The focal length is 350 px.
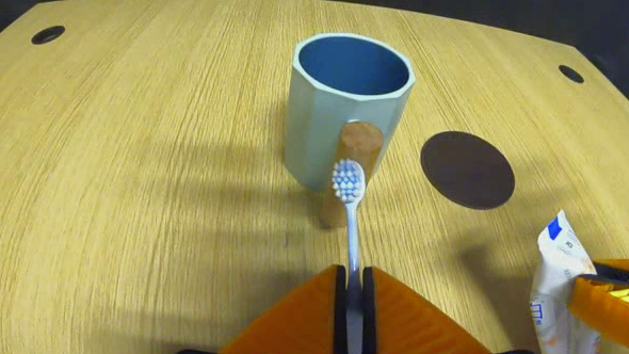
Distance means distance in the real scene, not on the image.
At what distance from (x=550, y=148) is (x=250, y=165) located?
0.367 m

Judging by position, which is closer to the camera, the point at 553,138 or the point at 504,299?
the point at 504,299

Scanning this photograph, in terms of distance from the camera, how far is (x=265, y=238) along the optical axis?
0.838 ft

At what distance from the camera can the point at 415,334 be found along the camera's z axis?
0.325 ft

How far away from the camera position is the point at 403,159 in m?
0.321

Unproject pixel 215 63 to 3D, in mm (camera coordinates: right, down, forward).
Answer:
(-124, -152, 382)

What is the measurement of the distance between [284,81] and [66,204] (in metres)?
0.277

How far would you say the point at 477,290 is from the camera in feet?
0.790

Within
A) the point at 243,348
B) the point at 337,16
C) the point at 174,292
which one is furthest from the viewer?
the point at 337,16

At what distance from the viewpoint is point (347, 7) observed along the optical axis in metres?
0.485

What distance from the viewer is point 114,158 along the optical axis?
280mm

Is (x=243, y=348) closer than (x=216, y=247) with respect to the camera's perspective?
Yes

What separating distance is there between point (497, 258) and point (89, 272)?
333 mm

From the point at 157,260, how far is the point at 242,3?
0.448 m

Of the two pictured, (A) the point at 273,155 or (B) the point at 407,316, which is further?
(A) the point at 273,155

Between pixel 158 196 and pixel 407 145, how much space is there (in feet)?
0.793

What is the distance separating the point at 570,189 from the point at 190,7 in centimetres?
61.6

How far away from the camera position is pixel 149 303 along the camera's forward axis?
20.8 centimetres

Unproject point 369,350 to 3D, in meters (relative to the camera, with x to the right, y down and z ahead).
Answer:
(0.015, 0.062, 0.093)

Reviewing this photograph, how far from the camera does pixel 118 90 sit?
0.334 metres

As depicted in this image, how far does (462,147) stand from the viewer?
0.342 meters

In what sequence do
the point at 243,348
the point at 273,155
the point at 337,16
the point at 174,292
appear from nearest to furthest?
the point at 243,348
the point at 174,292
the point at 273,155
the point at 337,16

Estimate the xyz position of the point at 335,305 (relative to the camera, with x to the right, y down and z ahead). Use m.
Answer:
(0.007, 0.056, 0.122)
